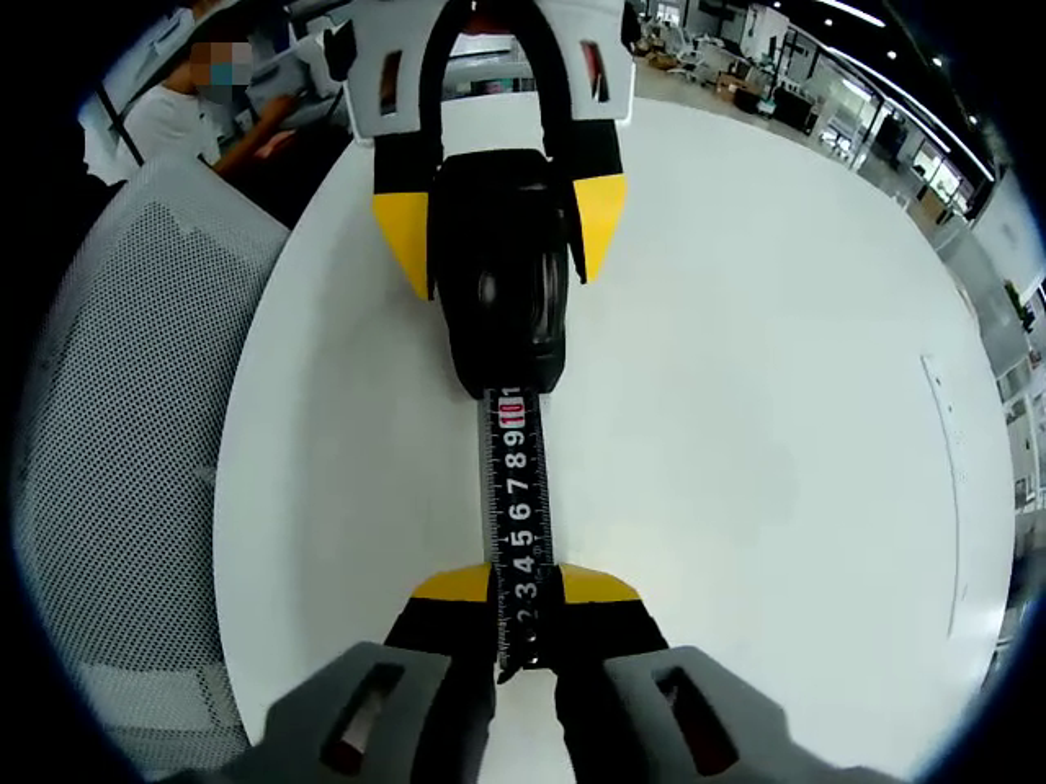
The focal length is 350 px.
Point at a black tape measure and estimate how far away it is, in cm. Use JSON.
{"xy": [517, 477], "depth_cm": 12.6}
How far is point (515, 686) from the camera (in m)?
0.107
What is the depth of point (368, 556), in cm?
12.8
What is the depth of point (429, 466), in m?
0.143
